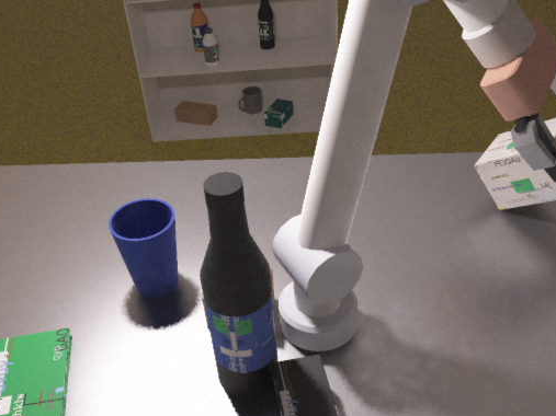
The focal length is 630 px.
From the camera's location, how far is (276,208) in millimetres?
821

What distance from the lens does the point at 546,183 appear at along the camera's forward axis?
72.8 cm

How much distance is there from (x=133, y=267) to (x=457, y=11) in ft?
1.396

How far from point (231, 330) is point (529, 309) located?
325 mm

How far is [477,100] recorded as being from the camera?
269.7cm

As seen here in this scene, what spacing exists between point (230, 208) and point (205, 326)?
0.236 meters

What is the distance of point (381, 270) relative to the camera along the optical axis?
0.721m

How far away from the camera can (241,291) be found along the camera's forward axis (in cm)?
50.9

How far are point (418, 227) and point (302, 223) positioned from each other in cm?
24.8

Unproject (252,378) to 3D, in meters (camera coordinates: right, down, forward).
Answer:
(-0.023, 0.156, 0.578)

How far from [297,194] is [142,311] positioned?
26.8 cm

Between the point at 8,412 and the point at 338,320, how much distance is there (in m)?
0.326

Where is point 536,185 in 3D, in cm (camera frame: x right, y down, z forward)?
(29.4, -2.5, 73.8)

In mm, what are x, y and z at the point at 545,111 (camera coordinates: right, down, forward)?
(1067, -388, 2596)

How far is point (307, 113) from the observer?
268.5cm

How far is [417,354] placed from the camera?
2.061ft

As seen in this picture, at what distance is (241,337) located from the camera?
541 mm

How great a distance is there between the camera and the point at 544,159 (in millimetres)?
662
